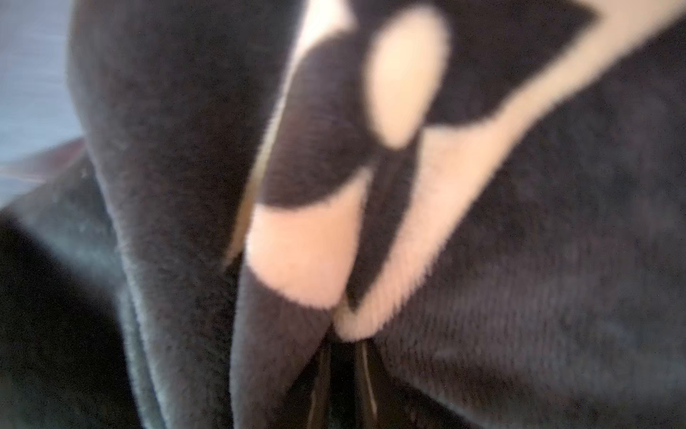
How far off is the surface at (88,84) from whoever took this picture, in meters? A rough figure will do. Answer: 0.07 meters
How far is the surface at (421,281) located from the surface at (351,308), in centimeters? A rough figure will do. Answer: 3 centimeters
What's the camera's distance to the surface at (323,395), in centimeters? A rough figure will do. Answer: 7 centimeters
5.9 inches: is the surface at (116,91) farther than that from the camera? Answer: nope
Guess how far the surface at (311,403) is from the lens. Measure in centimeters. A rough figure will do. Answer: 6 centimeters
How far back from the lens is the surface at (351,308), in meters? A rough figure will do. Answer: 0.08 meters
